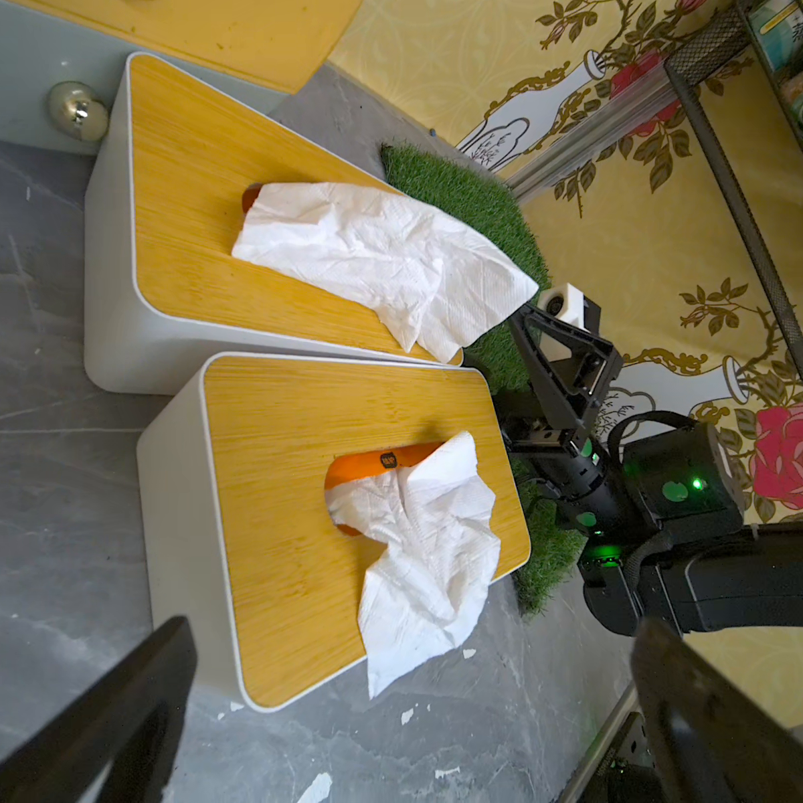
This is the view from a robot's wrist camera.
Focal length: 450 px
the white tissue paper located at column 365, row 243 overall length: 13.3 centimetres.
